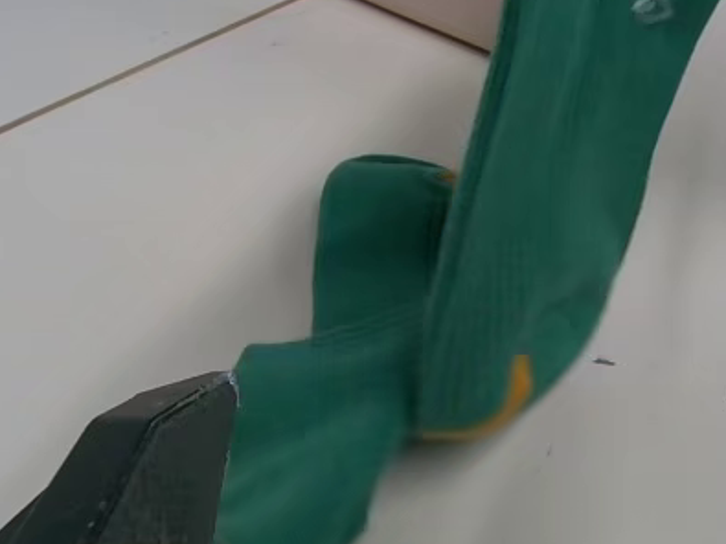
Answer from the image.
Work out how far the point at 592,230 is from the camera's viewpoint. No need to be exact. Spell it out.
twenty-one centimetres
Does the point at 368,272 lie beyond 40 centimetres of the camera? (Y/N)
N
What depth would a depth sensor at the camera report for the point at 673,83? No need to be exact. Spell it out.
nineteen centimetres
